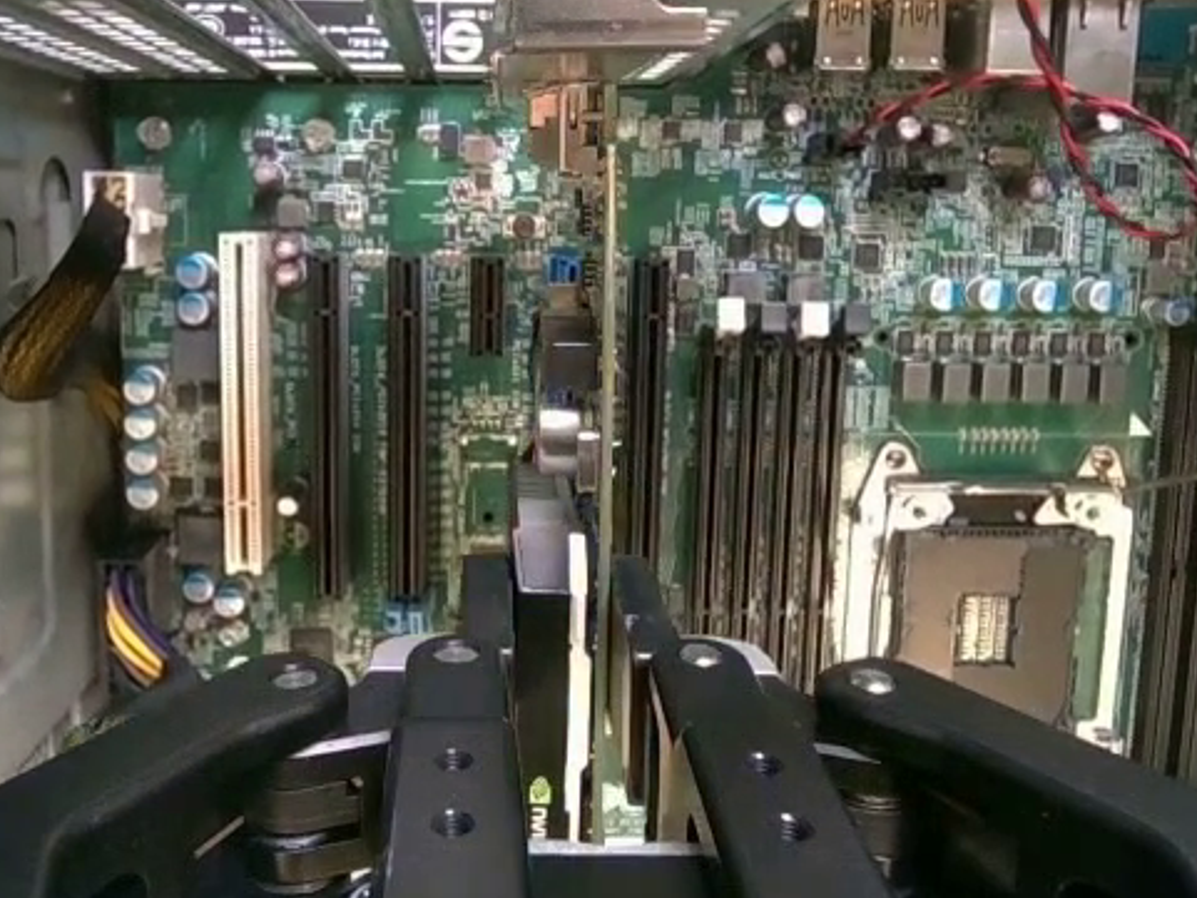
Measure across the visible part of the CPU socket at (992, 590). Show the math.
Real span ≈ 7.9 cm
Edges: (840, 580), (1125, 599)
Span in the image = √((1125 − 840)² + (599 − 580)²) = 286 px
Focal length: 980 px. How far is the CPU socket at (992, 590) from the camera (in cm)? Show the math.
Depth = focal length × real span / span in the image = 980 × 7.9 / 286 = 27.1 cm
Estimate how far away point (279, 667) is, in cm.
10.7
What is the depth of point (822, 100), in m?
0.247
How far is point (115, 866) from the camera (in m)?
0.081
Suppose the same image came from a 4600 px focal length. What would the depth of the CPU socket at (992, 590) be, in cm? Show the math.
Depth = focal length × real span / span in the image = 4600 × 7.9 / 286 = 127.1 cm
